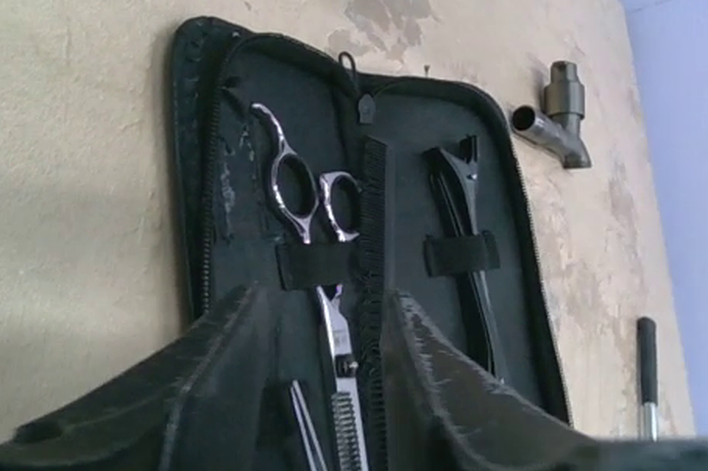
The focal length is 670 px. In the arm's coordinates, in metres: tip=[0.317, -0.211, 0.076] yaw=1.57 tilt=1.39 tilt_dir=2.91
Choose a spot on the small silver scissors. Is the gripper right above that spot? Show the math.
Small silver scissors: pixel (345, 401)
Going straight down, the gripper lands at: (135, 345)
Error right in the image ≈ 0.081 m
Error up in the image ≈ -0.007 m
Image right, in the arm's axes = (cos(yaw), sin(yaw)) = (cos(1.57), sin(1.57)) = (0.001, 1.000)
Image up, in the arm's axes = (-sin(yaw), cos(yaw)) = (-1.000, 0.001)
Move = error right × image right + error up × image up = 0.081 × (0.001, 1.000) + (-0.007) × (-1.000, 0.001) = (0.007, 0.081) m
New position = tip + move = (0.317, -0.211) + (0.007, 0.081) = (0.324, -0.130) m
Length of the move = √(0.007² + 0.081²) = 0.081 m
Lined up (within 0.02 m)? 0.081 ≥ 0.02, so no
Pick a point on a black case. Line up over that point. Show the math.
Black case: pixel (336, 105)
Going straight down, the gripper lands at: (135, 345)
Error right in the image ≈ 0.069 m
Error up in the image ≈ 0.108 m
Image right, in the arm's axes = (cos(yaw), sin(yaw)) = (cos(1.57), sin(1.57)) = (0.001, 1.000)
Image up, in the arm's axes = (-sin(yaw), cos(yaw)) = (-1.000, 0.001)
Move = error right × image right + error up × image up = 0.069 × (0.001, 1.000) + 0.108 × (-1.000, 0.001) = (-0.108, 0.069) m
New position = tip + move = (0.317, -0.211) + (-0.108, 0.069) = (0.209, -0.142) m
Length of the move = √((-0.108)² + 0.069²) = 0.128 m
Lined up already (within 0.02 m)? 0.128 ≥ 0.02, so no
